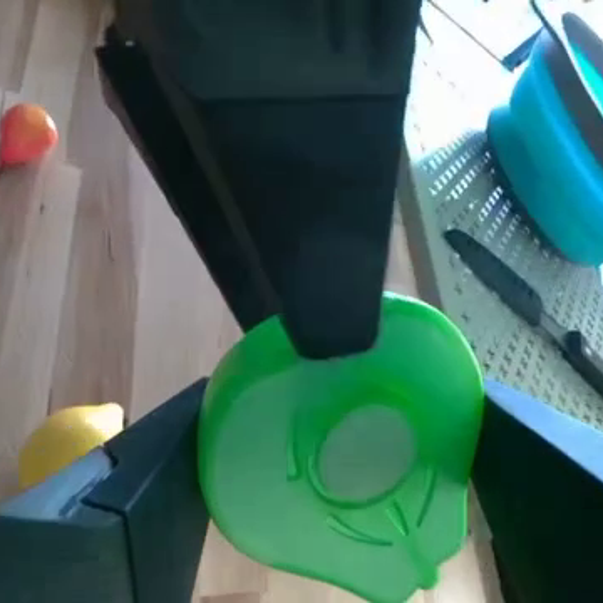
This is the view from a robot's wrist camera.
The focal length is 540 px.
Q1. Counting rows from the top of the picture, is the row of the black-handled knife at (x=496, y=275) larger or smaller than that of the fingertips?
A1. The row number is smaller for the black-handled knife at (x=496, y=275).

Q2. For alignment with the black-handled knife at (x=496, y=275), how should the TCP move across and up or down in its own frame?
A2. It's 10.0 cm right and 3.7 cm down.

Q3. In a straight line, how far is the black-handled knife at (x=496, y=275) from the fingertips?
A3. Around 21.9 cm, I'd say.

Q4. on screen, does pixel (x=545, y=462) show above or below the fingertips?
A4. In the image, pixel (x=545, y=462) is below the fingertips.

